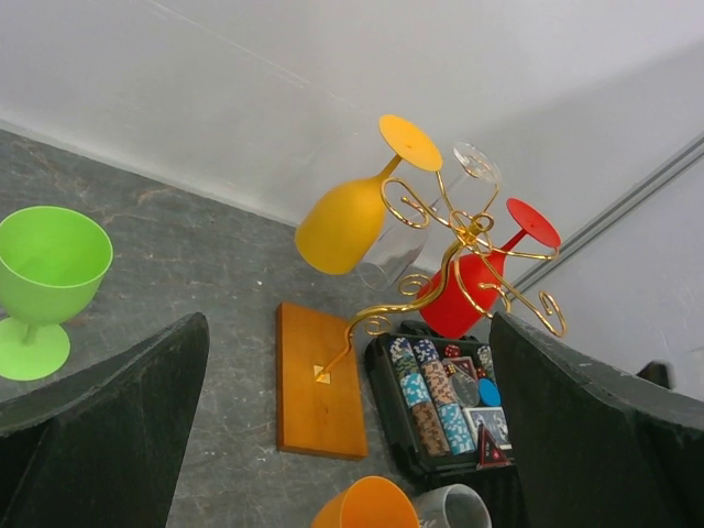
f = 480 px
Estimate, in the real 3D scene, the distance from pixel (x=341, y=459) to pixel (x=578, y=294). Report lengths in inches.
~26.7 inches
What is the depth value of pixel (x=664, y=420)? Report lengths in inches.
~2.7 inches
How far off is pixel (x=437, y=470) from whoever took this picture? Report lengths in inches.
~24.0 inches
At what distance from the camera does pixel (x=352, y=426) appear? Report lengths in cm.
~62.0 centimeters
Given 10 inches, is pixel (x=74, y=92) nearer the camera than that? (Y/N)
N
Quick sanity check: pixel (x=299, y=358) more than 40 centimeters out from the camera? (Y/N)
Y
